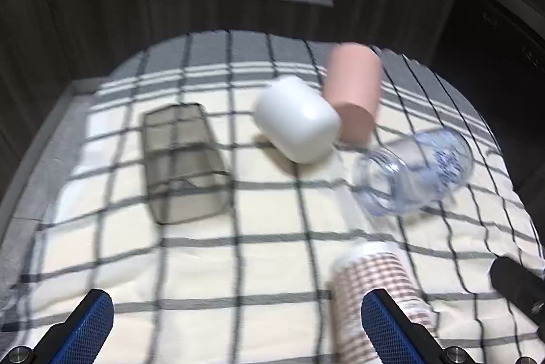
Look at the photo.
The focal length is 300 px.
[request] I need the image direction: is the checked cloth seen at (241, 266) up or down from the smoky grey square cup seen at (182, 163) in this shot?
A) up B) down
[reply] B) down
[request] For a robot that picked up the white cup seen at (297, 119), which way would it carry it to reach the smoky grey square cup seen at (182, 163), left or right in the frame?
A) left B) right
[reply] A) left
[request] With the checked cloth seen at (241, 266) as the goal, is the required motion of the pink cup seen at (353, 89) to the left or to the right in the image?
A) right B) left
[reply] B) left
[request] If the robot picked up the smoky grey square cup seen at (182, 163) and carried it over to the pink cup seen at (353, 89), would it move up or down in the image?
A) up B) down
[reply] A) up
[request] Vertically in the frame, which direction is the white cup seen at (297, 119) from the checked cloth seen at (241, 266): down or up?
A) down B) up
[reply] B) up
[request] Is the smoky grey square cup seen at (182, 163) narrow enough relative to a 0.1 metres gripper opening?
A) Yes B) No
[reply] A) Yes
